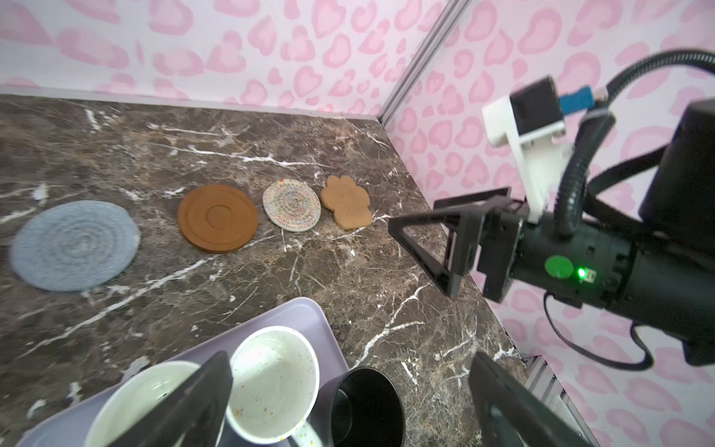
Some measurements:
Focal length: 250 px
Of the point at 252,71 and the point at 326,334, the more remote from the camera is the point at 252,71.
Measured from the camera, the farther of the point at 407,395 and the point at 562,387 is the point at 562,387.
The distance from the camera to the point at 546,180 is 18.1 cm.
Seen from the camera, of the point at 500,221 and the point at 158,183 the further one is the point at 158,183.
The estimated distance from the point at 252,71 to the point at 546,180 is 53.2 cm.
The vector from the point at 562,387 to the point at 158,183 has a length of 88.5 cm.
